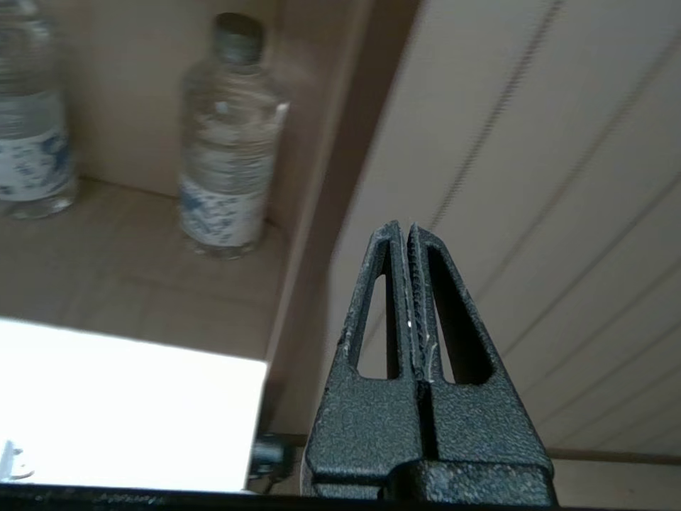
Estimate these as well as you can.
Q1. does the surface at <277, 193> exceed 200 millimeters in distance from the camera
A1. Yes.

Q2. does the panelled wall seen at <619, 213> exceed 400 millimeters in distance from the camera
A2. Yes.

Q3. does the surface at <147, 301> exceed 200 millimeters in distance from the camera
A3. Yes.

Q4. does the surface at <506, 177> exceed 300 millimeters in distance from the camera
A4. Yes.

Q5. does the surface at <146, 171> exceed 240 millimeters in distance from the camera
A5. Yes.

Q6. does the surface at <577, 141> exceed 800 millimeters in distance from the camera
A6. No.

